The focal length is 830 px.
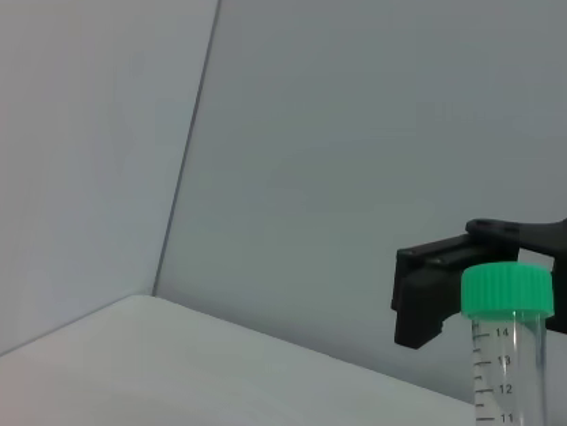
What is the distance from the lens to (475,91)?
0.737 m

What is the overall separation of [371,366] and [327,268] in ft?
0.351

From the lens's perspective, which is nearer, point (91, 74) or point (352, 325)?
point (91, 74)

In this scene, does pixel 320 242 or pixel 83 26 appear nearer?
pixel 83 26

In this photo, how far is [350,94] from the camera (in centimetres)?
76.8

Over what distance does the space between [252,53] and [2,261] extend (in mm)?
322

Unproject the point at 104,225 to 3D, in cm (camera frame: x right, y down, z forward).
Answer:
(-15.0, 1.1, 70.6)

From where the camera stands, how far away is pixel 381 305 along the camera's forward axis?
792 mm

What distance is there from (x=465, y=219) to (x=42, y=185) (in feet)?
1.224

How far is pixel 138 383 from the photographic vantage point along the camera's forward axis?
63.5 cm

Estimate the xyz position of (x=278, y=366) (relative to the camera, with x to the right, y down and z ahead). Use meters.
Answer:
(-0.005, 0.139, 0.740)

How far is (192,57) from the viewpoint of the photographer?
76.7 cm

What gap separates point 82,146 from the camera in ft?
2.072

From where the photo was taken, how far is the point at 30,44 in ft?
1.751

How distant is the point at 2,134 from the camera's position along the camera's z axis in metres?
0.535

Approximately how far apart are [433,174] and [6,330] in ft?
1.273
